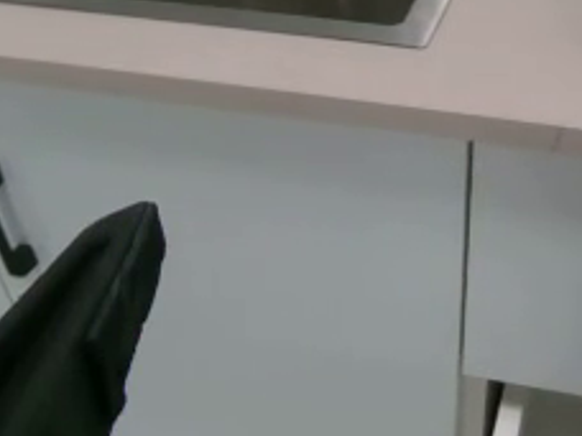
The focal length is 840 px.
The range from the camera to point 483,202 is 50.8 centimeters.
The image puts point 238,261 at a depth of 61.4 centimeters.
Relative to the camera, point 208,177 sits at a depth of 57.3 centimeters.
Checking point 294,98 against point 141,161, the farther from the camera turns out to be point 141,161.
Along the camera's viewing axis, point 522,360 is 57.9 centimeters out.
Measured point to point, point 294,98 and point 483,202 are 13.0 centimeters apart.
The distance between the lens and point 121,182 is 60.5 centimeters.
